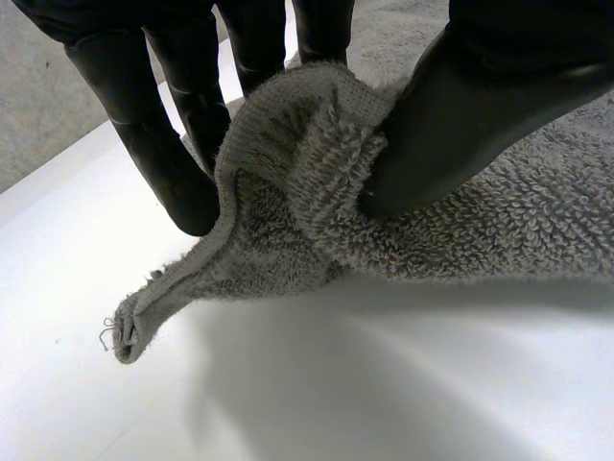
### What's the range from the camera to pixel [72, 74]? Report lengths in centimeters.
53.9 cm

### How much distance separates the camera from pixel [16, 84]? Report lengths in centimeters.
50.6 cm

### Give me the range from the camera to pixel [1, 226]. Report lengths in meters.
0.447 m

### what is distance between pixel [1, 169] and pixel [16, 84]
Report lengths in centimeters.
12.1 cm

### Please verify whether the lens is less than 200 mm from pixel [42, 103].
no

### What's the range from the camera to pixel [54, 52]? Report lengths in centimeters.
51.7 cm

